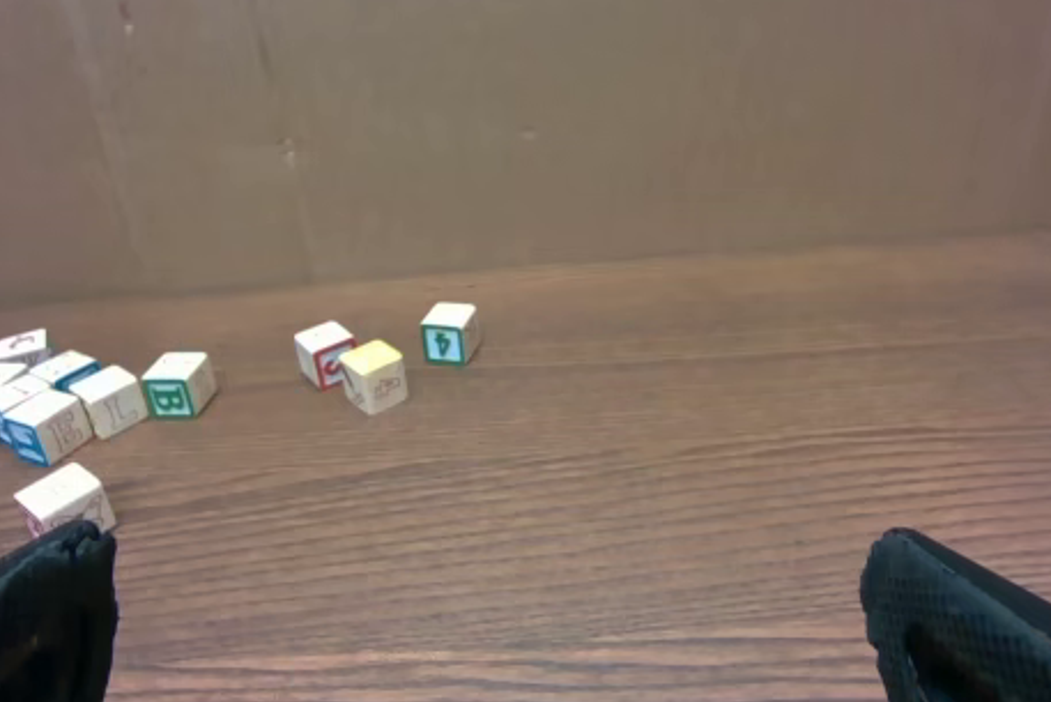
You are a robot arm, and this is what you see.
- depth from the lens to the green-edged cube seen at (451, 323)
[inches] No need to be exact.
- 19 inches
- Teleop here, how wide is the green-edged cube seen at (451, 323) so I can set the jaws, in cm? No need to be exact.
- 4 centimeters
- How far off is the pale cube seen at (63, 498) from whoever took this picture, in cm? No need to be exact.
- 36 centimeters
